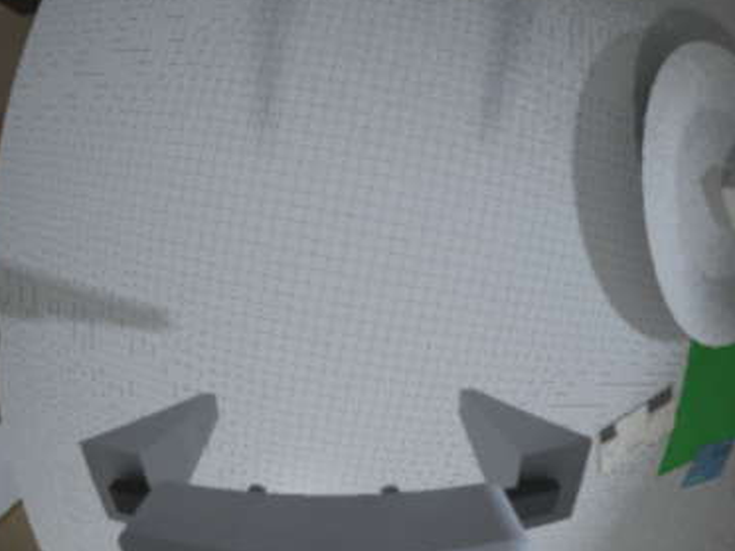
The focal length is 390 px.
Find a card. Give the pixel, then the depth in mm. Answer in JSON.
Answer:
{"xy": [637, 431], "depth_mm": 259}

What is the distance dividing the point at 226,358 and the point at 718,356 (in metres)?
0.42

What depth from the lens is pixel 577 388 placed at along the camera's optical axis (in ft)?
0.82

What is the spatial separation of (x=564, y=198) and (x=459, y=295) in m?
0.09

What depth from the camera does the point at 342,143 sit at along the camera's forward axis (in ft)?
0.71

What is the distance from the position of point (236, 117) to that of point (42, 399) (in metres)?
0.28

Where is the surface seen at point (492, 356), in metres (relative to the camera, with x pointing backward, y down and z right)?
(-0.240, 0.053, 0.081)

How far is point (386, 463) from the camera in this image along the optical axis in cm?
24.9

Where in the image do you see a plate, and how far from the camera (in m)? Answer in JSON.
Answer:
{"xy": [688, 204], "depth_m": 0.229}

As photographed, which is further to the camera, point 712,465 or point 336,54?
point 712,465

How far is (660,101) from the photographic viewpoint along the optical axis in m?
0.20

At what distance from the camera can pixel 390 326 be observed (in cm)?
23.4

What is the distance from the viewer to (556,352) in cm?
24.3

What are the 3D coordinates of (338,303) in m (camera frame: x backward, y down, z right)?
(-0.230, 0.016, -0.017)

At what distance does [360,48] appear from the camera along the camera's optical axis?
20.7 cm

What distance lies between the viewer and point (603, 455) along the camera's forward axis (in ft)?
0.85

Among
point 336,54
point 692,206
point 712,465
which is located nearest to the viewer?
point 336,54

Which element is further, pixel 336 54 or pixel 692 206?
pixel 692 206

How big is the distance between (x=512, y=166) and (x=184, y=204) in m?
0.20
